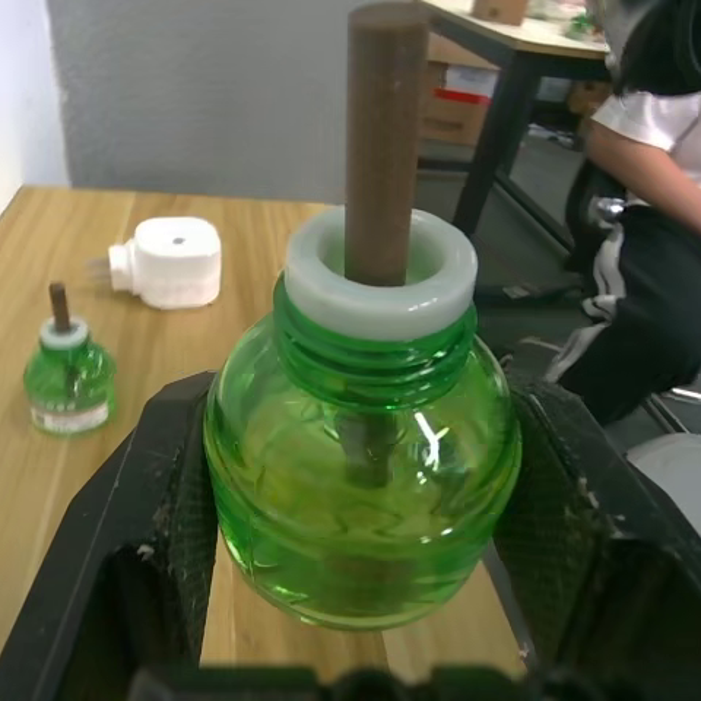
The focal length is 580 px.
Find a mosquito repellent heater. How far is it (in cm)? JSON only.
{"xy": [167, 260], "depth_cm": 36.2}
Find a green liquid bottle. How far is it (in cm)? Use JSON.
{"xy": [361, 454], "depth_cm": 6.9}
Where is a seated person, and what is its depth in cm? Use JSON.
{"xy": [697, 192], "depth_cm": 90.2}
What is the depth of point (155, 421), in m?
0.075
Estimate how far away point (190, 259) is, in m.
0.364
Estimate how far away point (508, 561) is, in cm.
7.7
